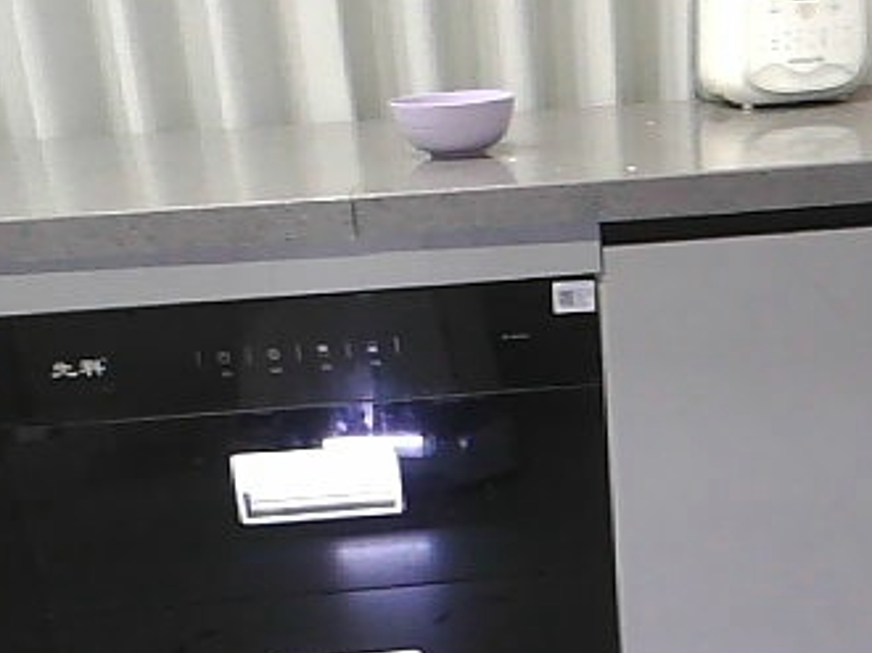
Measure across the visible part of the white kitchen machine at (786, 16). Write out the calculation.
Physical size ≈ 20.7 cm
Edge pixels: (699, 19), (865, 14)
Size in the image = √((865 - 699)² + (19 - 14)²) = 166 px
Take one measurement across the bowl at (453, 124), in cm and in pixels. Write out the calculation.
Physical size ≈ 11.2 cm
Edge pixels: (397, 124), (506, 124)
Size in the image = 506 - 397 = 109 px
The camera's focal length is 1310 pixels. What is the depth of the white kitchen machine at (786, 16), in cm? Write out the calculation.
Distance from the camera = focal length × physical size / size in the image = 1310 × 20.7 / 166 = 163.4 cm
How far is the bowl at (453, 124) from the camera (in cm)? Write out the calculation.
Distance from the camera = focal length × physical size / size in the image = 1310 × 11.2 / 109 = 134.6 cm
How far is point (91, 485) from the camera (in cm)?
130.2
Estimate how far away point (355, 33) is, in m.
1.763
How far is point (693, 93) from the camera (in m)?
1.806
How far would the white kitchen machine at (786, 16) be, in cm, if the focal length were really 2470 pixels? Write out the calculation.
Distance from the camera = focal length × physical size / size in the image = 2470 × 20.7 / 166 = 308.0 cm
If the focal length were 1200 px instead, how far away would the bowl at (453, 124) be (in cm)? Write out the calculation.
Distance from the camera = focal length × physical size / size in the image = 1200 × 11.2 / 109 = 123.3 cm
